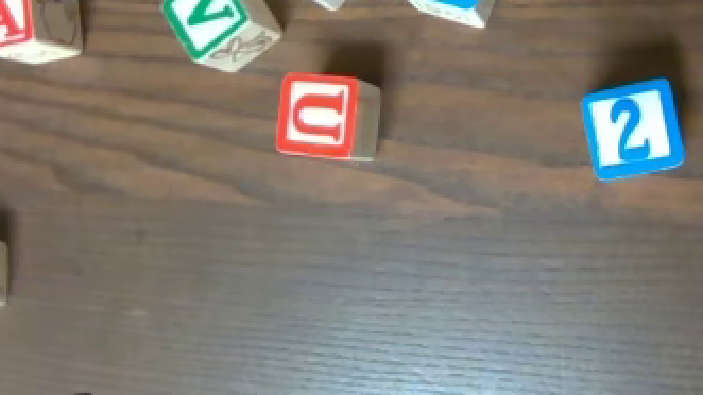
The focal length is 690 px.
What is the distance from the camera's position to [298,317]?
0.297 metres

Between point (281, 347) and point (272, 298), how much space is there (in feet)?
0.069

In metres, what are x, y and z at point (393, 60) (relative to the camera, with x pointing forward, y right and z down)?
(0.280, 0.018, -0.056)

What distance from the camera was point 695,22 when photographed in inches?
9.45

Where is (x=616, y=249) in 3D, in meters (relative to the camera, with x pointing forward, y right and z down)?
(0.252, 0.101, 0.020)

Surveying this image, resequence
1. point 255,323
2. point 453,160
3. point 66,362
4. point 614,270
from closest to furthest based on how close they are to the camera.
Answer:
point 614,270 < point 453,160 < point 255,323 < point 66,362

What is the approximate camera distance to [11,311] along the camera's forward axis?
13.66 inches

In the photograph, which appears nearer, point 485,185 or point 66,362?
point 485,185

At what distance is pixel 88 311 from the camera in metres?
0.332

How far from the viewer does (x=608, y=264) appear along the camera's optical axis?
25.3 cm

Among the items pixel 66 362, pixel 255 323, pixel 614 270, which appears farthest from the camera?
pixel 66 362

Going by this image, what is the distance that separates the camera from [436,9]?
0.851 feet

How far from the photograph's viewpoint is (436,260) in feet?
0.906

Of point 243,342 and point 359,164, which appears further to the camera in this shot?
point 243,342

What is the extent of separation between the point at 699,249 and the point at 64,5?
0.941 ft

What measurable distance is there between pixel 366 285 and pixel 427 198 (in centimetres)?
4.4

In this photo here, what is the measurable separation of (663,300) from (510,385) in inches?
2.66

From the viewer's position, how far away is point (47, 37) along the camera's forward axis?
309 mm

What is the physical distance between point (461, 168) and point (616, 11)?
8.5cm

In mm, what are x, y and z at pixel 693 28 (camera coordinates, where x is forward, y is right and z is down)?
(240, 127, -63)

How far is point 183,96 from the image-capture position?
31.3cm

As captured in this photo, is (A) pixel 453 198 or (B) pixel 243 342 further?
(B) pixel 243 342

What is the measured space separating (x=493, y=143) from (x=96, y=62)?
18.6 cm
